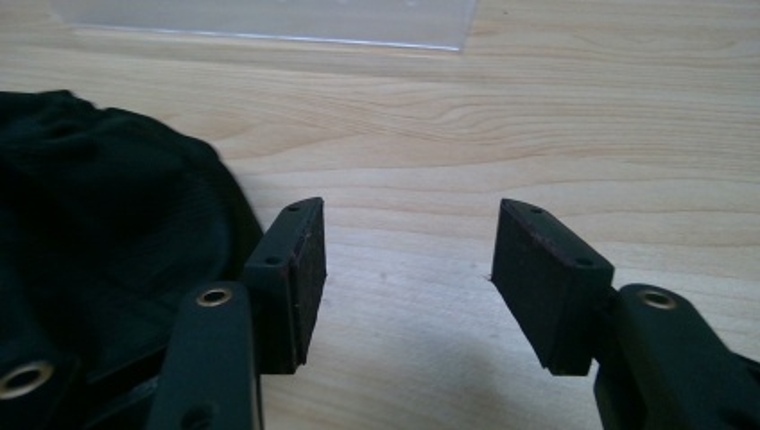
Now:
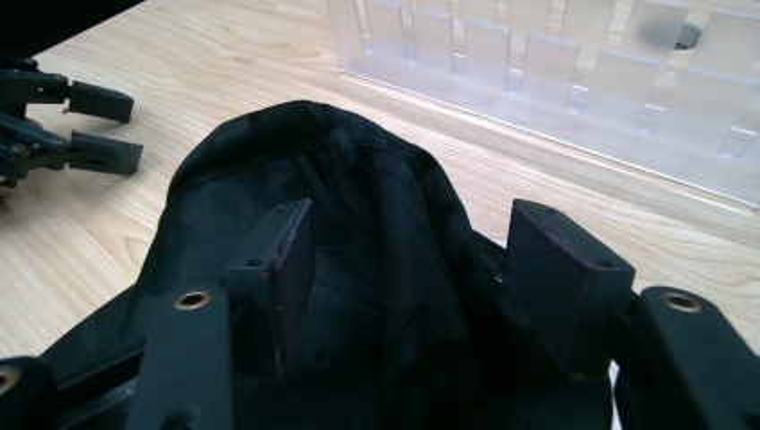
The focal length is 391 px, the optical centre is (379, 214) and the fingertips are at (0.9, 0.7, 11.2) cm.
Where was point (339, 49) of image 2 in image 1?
[66, 6]
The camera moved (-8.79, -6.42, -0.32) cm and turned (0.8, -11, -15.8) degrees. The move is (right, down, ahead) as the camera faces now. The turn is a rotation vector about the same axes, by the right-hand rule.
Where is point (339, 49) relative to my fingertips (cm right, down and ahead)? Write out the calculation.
Same point in image 1: (66, 6)
Lens distortion: small
Without the rotation = (66, 6) rotated by (-0.8, 11, 15.8) degrees = (232, -24)
Parallax in x = 232 − 339 = -107 px
Pixels from centre = 232 − 379 = -147 px
Depth = (focal length × move right − pixels from centre × move ahead) ÷ parallax = (391 × (-8.79) − (-147) × (-0.32)) ÷ (-107) = (-3436.89 − 47.04) ÷ (-107) = -3483.93 ÷ (-107) = 32.6 cm
Right of the camera = (x − centre x) × depth ÷ focal length = (339 − 379) × 32.6 ÷ 391 = -3.3 cm
Down from the camera = (y − centre y) × depth ÷ focal length = (49 − 214) × 32.6 ÷ 391 = -13.8 cm
Offset = (right, down, depth) − fingertips = (-3.3, -13.8, 32.6) − (0.9, 0.7, 11.2) = (-4.2, -14.5, 21.4) cm
Between the fingers? no
